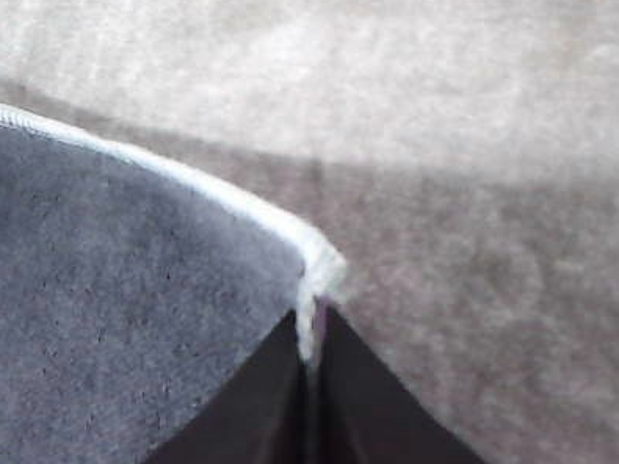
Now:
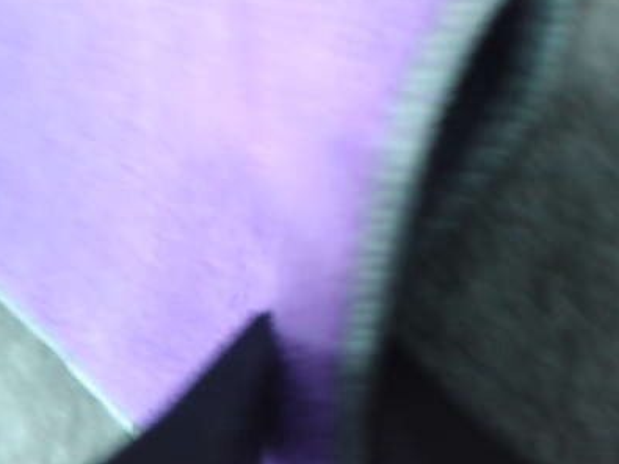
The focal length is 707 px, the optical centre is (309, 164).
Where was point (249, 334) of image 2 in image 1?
on the gripper
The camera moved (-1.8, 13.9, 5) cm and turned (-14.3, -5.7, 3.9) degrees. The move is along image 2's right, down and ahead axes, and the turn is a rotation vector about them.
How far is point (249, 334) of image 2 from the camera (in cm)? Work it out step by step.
Match in image 1: it moves with the camera, so can't triangulate
Depth by eye ≈ 11.3 cm
